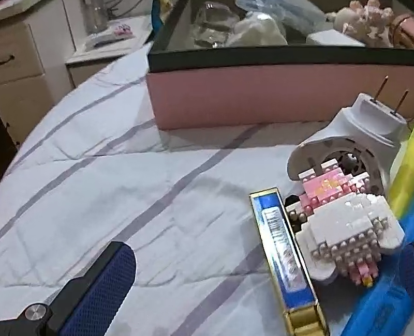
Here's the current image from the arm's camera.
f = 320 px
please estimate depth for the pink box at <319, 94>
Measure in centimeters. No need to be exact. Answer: 20 centimeters.
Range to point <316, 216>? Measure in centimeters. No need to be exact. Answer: Looks like 13 centimeters.
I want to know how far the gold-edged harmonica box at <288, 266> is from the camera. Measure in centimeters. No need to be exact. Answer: 12 centimeters.
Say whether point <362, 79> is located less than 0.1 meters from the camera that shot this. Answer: no
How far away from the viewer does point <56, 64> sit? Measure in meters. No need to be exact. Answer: I'd say 0.99 meters.
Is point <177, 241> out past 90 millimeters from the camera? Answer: yes
